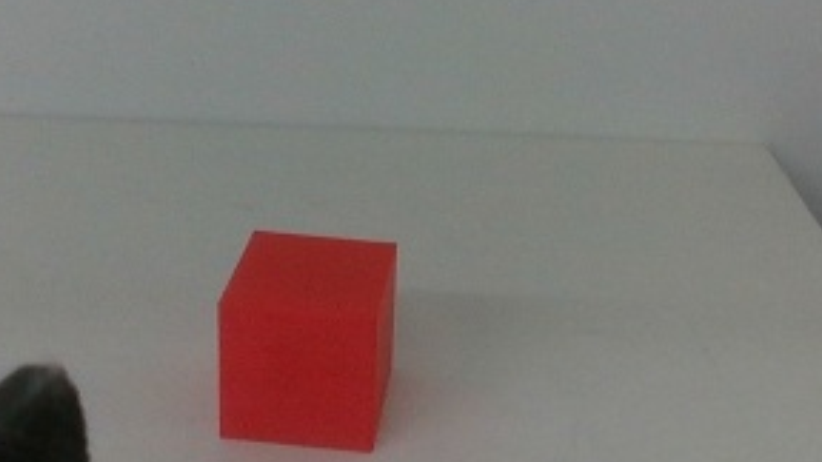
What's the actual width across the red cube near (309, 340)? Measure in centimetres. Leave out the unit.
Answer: 5.6
